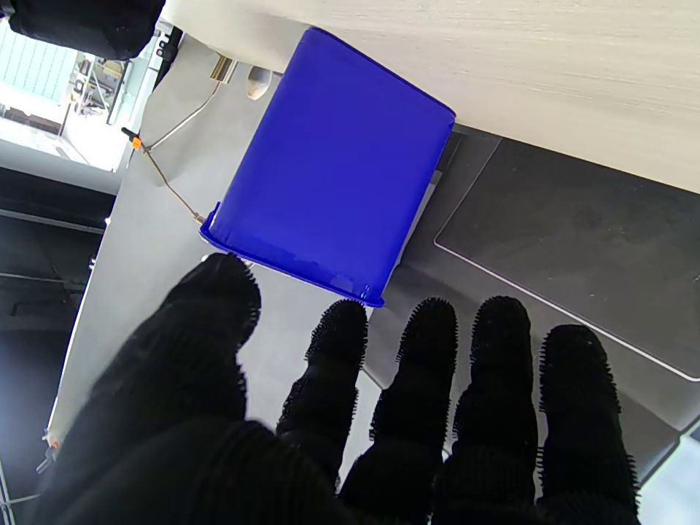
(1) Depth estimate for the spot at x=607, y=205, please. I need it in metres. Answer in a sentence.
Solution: From where the picture was taken, the spot at x=607, y=205 is about 0.434 m away.
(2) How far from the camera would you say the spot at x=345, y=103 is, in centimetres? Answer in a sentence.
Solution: From the viewpoint of this photo, the spot at x=345, y=103 is 42.3 cm away.
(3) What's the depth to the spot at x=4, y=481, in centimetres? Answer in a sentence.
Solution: The spot at x=4, y=481 appears at a camera distance of 236.7 cm.
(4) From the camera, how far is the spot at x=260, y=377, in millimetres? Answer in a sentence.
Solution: The range from the camera to the spot at x=260, y=377 is 728 mm.
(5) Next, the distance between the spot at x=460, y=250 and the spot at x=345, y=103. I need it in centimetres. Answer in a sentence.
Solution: A string stretched from the spot at x=460, y=250 to the spot at x=345, y=103 would measure 24.2 cm.
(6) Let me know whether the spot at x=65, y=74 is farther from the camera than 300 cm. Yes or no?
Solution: yes
